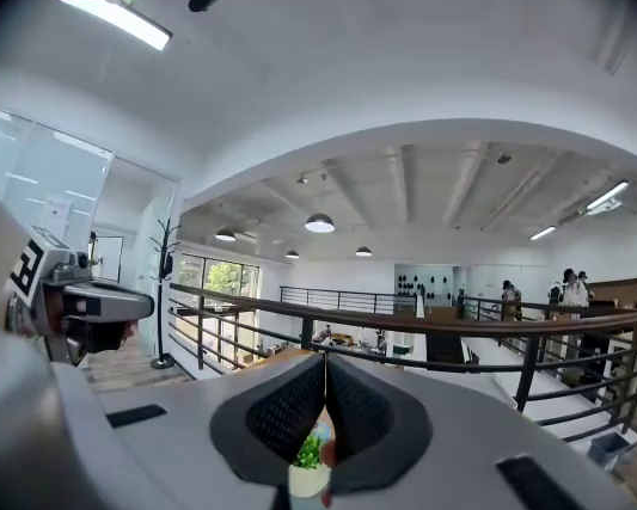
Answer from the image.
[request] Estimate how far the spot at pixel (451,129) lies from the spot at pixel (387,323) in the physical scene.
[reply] Just about 122 cm.
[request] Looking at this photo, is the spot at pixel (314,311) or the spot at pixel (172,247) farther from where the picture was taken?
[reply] It's the spot at pixel (172,247).
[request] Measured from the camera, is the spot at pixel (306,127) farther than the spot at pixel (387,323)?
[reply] yes
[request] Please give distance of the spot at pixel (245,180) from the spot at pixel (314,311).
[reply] roughly 148 cm
